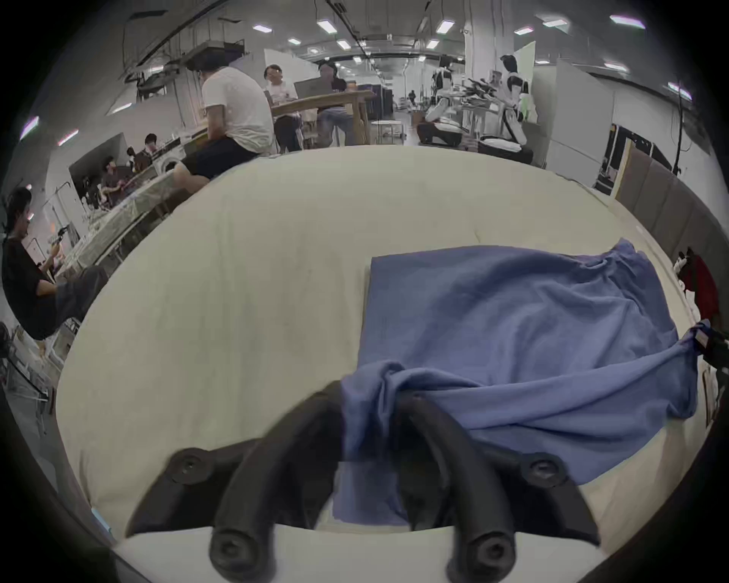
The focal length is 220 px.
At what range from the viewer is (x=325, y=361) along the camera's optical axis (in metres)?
0.175

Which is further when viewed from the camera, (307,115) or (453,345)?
(307,115)

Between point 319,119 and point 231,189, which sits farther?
point 319,119

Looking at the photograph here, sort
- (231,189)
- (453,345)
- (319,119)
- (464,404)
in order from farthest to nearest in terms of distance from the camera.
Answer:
1. (319,119)
2. (231,189)
3. (453,345)
4. (464,404)

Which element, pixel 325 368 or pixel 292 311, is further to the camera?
pixel 292 311

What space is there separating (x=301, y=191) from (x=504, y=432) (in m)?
0.513

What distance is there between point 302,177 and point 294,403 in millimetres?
531

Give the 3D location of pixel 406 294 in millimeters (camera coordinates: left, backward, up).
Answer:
(-36, -185, -2)

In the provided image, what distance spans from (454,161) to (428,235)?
17.93 inches

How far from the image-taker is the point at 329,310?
0.210 meters

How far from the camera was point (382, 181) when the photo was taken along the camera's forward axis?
0.432m

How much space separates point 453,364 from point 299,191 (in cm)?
44.9

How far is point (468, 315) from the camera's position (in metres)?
0.171

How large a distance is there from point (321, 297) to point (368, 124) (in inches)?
85.52

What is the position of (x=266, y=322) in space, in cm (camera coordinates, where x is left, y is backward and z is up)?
(10.1, -20.5, -3.1)

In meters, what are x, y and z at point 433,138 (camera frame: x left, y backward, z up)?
(-1.021, -2.624, 2.319)

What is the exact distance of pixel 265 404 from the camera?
0.493 ft

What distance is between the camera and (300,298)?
22.4cm

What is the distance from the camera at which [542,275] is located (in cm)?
19.3

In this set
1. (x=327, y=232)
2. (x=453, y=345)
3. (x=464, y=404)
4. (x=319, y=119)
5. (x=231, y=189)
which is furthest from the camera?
(x=319, y=119)

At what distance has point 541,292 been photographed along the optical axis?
0.180 metres

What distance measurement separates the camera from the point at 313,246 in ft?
0.932

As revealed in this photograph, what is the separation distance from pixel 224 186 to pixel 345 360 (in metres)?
0.755
